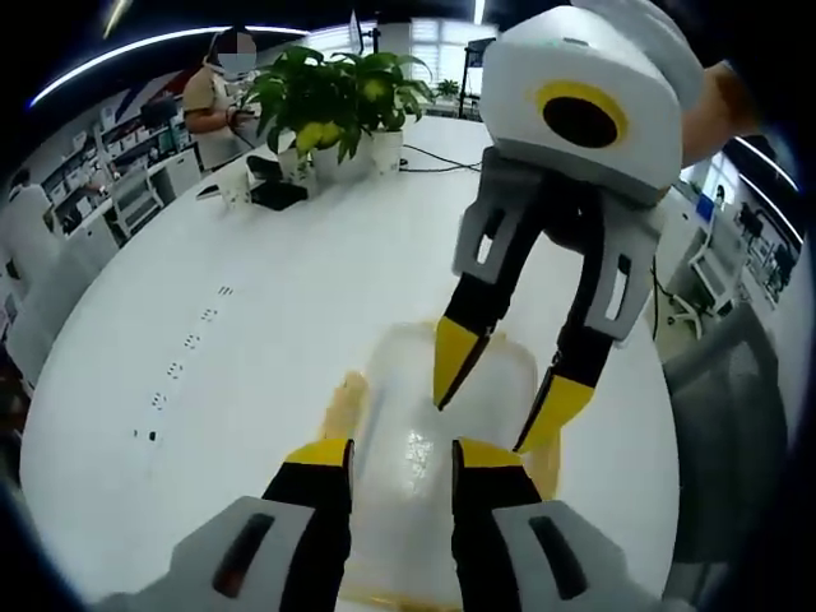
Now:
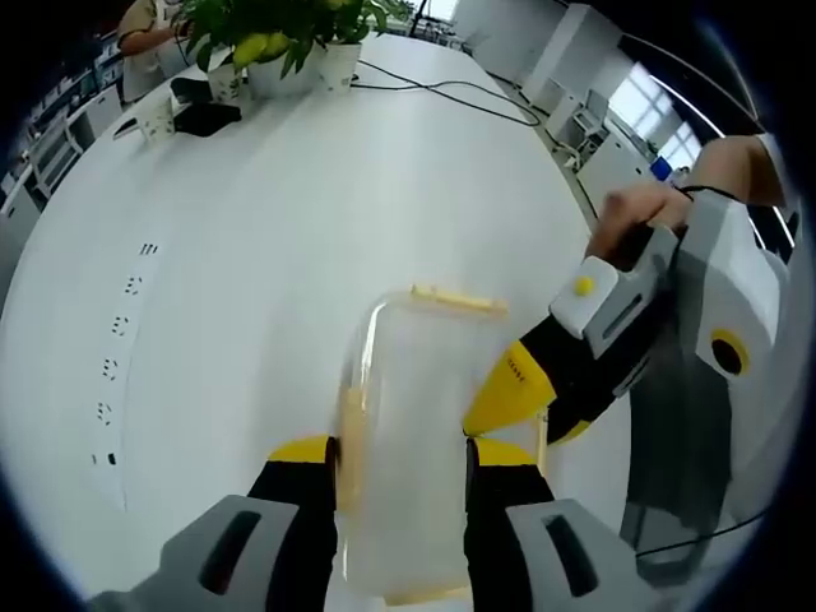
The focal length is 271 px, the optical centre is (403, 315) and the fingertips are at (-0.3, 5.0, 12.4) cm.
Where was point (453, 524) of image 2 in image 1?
[445, 527]
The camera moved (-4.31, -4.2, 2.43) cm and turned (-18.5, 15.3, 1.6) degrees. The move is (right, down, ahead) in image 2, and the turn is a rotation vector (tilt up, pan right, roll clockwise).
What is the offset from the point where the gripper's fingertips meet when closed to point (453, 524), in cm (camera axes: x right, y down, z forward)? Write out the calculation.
In image 1: (445, 527)
Lens distortion: too large to triangulate
Depth by eye ≈ 16.3 cm
Right of the camera ≈ 4.0 cm
Down from the camera ≈ 16.3 cm
From the fingertips = (right, down, depth) - fingertips = (4.0, 16.3, 16.3) - (-0.3, 5.0, 12.4) = (4.3, 11.3, 3.9) cm
Is that point where the fingertips would close? no
